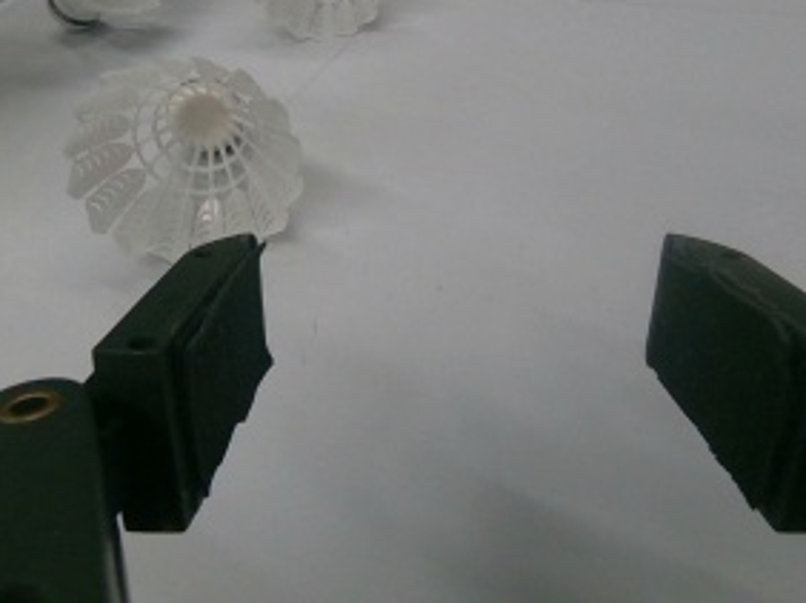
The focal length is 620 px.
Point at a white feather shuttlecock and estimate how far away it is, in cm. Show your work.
Location: (184, 147)
Edges: (70, 181), (290, 132)
Span in pixels = √((290 - 70)² + (181 - 132)²) = 225 px
Actual span ≈ 6.3 cm
Distance from the camera = focal length × actual span / span in pixels = 620 × 6.3 / 225 = 17.4 cm
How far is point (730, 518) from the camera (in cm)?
12.0
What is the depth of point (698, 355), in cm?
8.6
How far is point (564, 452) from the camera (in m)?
0.13
